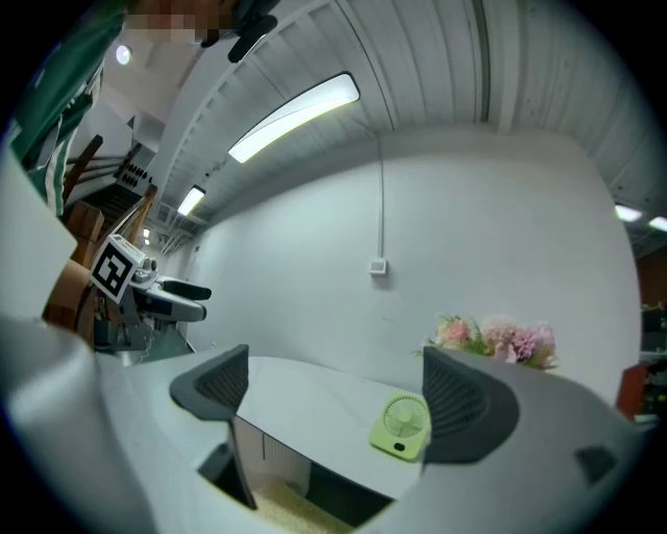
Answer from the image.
Would you say the spot at column 224, row 176 is behind the spot at column 354, row 194, depth-wise, from the camera's view? True or false?
true
Which sits in front relative to the camera, the spot at column 315, row 124 or the spot at column 461, row 229?
Closer: the spot at column 461, row 229
depth from camera for the spot at column 377, row 214
I need it in centimetres.
That's 91.8cm.
What distance is the spot at column 274, row 197 from the camera at in centimetres?
Somewhere near 157.0cm.
I want to know how far the spot at column 354, row 194 is from the spot at column 274, row 197. I need it in centimetres.
They're about 98.4cm apart.
Depth of the spot at column 361, row 266 from the viewer in centimetres?
It's 87.8cm away.
